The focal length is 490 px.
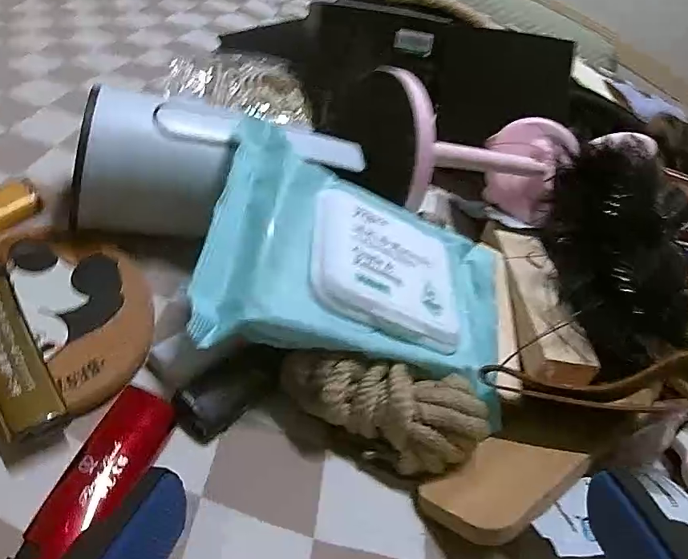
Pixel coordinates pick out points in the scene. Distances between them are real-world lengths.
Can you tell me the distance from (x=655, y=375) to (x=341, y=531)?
0.132m

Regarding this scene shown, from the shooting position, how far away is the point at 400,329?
178mm

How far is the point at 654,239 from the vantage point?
0.259 m

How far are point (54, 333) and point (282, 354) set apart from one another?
3.47 inches

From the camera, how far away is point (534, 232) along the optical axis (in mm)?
290

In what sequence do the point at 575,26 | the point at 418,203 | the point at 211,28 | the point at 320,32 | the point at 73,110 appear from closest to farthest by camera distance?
the point at 418,203
the point at 73,110
the point at 320,32
the point at 211,28
the point at 575,26

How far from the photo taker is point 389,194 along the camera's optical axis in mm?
237

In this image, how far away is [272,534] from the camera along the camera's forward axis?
0.140 m

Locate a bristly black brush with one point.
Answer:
[614, 255]

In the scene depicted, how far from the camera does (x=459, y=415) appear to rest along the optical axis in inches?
6.48

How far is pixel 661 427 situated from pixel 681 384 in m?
0.035

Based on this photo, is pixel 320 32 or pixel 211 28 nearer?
pixel 320 32

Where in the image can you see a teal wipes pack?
(341, 263)

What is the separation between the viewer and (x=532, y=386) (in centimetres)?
20.2

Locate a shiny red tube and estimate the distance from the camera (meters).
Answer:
(101, 471), 0.126 meters

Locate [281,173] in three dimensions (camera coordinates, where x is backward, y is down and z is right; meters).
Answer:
(-0.189, -0.042, -0.025)

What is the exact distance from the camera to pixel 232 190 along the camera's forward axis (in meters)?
0.179

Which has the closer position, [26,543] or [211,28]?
[26,543]

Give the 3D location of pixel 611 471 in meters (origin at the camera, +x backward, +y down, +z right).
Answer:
(-0.093, 0.042, 0.060)
